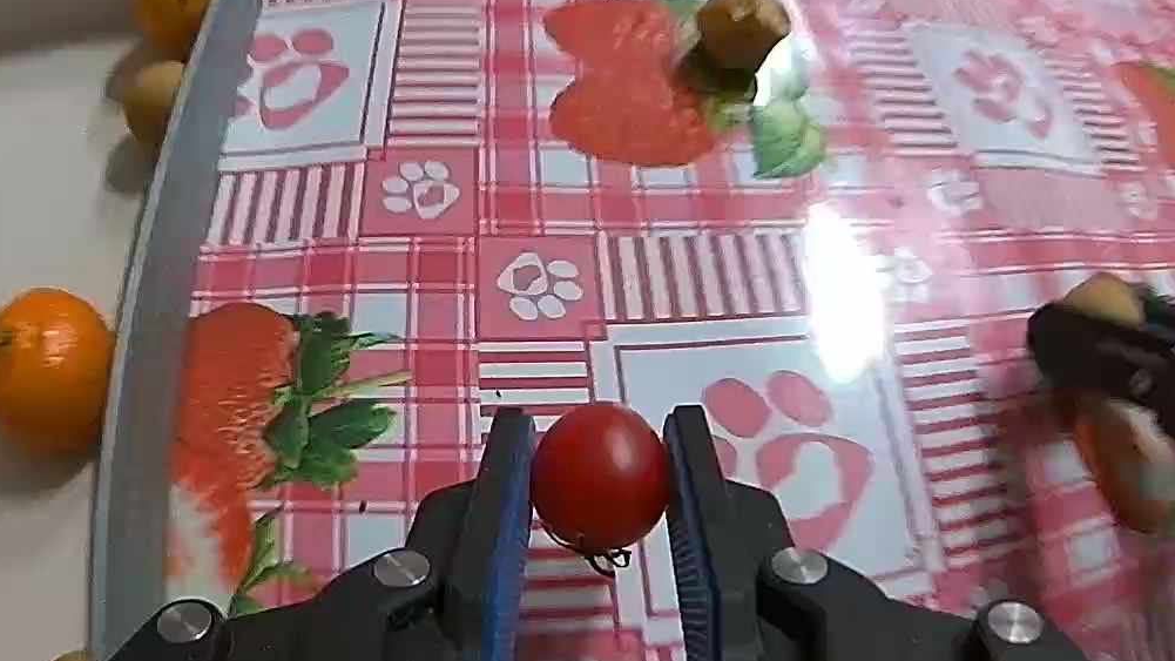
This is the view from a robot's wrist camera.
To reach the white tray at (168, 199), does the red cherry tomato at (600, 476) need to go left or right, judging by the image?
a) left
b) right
a
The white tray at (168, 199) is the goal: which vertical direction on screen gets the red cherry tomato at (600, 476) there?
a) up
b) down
a
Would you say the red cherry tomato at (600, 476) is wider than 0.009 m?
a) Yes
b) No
a
